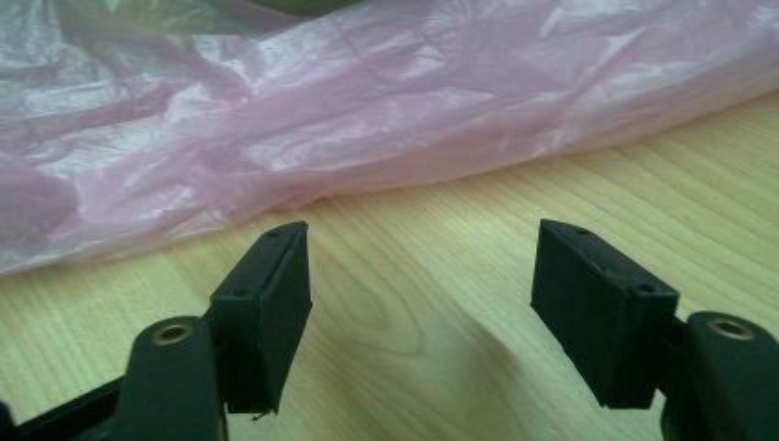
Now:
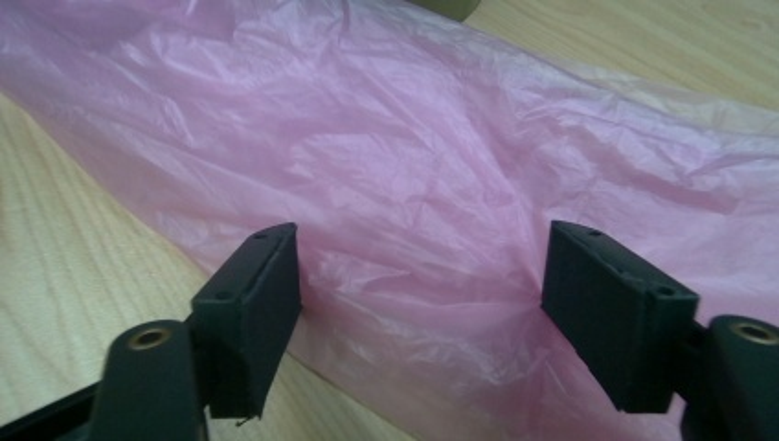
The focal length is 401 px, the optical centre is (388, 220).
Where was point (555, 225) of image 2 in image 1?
on the gripper
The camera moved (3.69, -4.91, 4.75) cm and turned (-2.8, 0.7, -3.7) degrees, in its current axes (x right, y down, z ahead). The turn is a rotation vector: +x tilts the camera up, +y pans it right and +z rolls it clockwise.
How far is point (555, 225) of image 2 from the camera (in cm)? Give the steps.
In image 1: it moves with the camera, so can't triangulate
Estimated depth ≈ 9.1 cm
